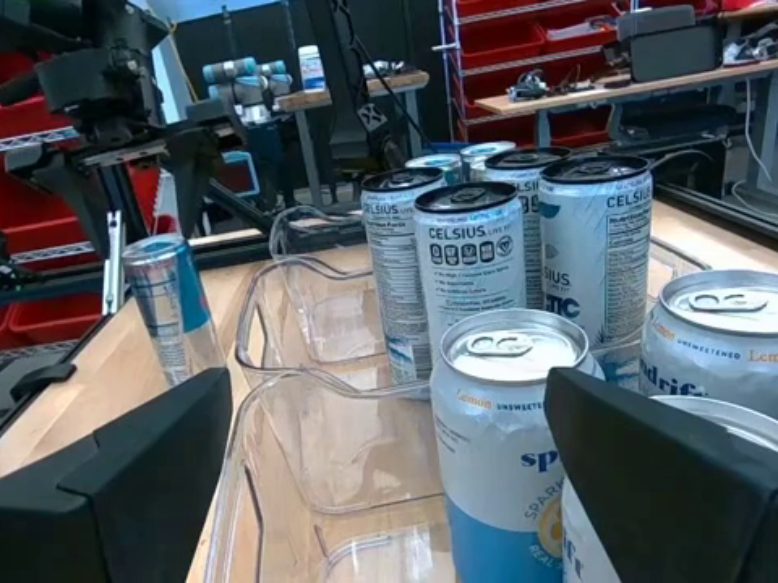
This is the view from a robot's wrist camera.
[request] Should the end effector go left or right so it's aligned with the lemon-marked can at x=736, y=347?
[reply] Right.
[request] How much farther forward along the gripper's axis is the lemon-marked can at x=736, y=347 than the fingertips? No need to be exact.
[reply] 0.07 metres.
